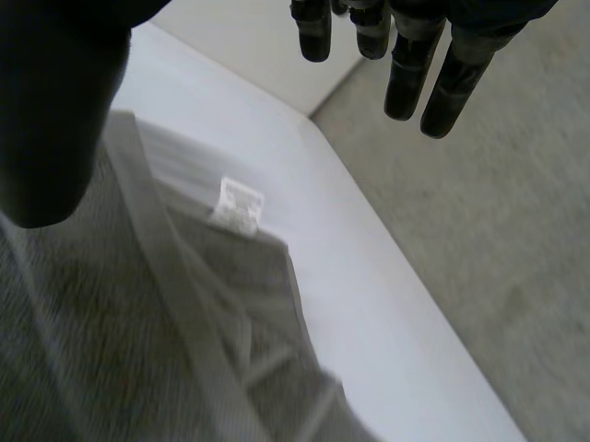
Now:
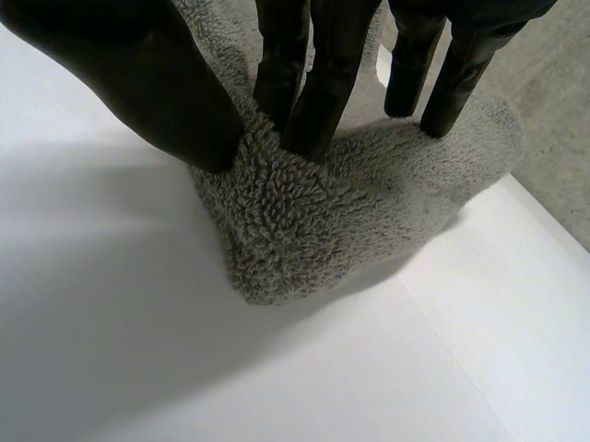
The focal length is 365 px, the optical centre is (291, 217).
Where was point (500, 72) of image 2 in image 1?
[483, 269]
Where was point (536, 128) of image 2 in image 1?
[517, 340]
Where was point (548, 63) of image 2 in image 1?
[531, 276]
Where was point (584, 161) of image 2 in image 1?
[565, 393]
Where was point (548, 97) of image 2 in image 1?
[529, 310]
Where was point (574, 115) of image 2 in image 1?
[556, 339]
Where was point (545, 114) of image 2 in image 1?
[526, 328]
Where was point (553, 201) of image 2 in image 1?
[532, 428]
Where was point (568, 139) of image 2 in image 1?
[549, 362]
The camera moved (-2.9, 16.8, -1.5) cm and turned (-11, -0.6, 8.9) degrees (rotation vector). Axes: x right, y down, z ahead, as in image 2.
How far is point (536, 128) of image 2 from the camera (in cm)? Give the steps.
In image 1: (517, 340)
Lens distortion: small
Without the rotation = (517, 340) rotated by (11, 0.6, -8.9) degrees = (525, 232)
Disparity in y = 232 − 128 = 104 px
Pixels from centre = 232 − 217 = 15 px
Depth = (focal length × move down − pixels from centre × move ahead) ÷ disparity = (365 × 16.8 − 15 × (-1.5)) ÷ 104 = (6132 − (-22.5)) ÷ 104 = 6154.5 ÷ 104 = 59.2 cm
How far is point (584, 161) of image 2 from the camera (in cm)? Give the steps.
In image 1: (565, 393)
Lens distortion: small
Without the rotation = (565, 393) rotated by (11, 0.6, -8.9) degrees = (572, 273)
Disparity in y = 273 − 161 = 112 px
Pixels from centre = 273 − 217 = 56 px
Depth = (focal length × move down − pixels from centre × move ahead) ÷ disparity = (365 × 16.8 − 56 × (-1.5)) ÷ 112 = (6132 − (-84)) ÷ 112 = 6216 ÷ 112 = 55.5 cm
